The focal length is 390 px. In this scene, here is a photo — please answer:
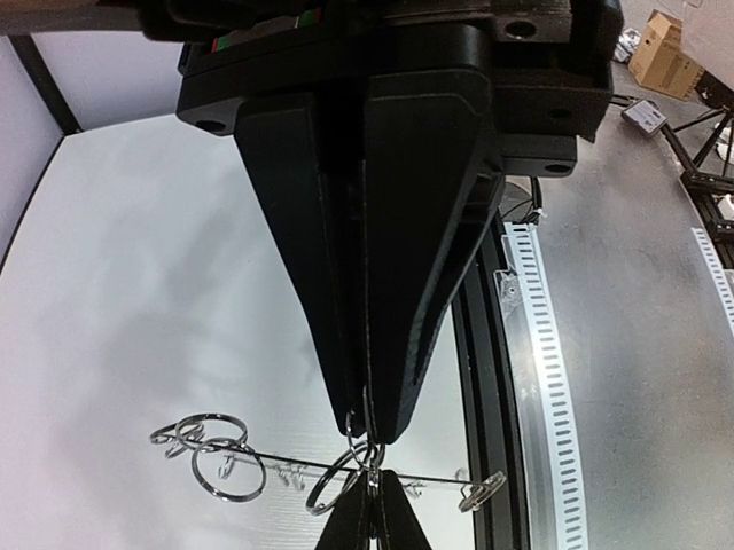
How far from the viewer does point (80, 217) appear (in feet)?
1.701

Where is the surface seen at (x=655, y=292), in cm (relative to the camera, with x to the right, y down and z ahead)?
(41.7, 2.2, 44.4)

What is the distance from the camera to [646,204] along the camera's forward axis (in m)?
0.520

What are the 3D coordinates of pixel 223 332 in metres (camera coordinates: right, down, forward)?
(-0.154, 0.064, 0.428)

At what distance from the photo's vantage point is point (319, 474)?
0.355 metres

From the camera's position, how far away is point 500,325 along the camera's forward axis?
0.430m

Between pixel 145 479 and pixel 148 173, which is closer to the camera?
pixel 145 479

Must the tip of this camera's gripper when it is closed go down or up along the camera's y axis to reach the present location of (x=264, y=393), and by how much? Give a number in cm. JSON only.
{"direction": "down", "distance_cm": 6.9}

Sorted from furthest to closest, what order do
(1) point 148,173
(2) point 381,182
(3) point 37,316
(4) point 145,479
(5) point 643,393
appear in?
(1) point 148,173, (3) point 37,316, (5) point 643,393, (4) point 145,479, (2) point 381,182

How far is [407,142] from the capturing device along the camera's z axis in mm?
60

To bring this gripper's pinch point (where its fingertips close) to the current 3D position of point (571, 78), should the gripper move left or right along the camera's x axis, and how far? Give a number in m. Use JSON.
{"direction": "right", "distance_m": 0.038}

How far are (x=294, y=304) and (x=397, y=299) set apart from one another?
0.383 m

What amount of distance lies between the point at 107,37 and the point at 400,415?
764 millimetres

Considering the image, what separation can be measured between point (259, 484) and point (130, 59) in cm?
70.8

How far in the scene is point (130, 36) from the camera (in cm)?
51.1

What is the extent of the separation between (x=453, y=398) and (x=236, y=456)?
0.234 metres

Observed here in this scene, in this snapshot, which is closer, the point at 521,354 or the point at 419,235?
the point at 419,235

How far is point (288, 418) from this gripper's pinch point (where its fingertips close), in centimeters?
31.4

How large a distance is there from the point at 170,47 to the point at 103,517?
0.704m

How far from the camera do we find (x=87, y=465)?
0.346 metres

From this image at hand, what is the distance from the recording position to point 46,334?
42.3cm

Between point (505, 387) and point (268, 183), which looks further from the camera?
point (505, 387)

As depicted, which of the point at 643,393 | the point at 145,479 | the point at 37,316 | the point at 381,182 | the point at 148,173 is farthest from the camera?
the point at 148,173

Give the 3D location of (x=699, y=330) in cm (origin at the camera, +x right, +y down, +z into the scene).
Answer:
(48.8, 7.7, 41.3)

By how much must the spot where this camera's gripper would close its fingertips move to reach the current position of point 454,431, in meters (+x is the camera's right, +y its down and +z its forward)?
(0.096, 0.104, 0.282)

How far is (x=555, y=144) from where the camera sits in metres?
0.086

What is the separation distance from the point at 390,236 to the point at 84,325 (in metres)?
0.522
